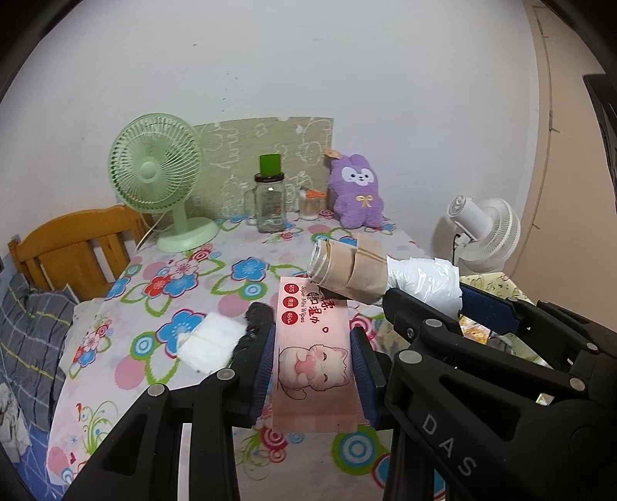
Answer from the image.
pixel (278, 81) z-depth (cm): 47.6
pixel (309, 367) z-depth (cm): 10.6
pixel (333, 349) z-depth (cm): 11.2
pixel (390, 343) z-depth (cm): 25.7
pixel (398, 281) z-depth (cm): 12.0
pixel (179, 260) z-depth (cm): 46.4
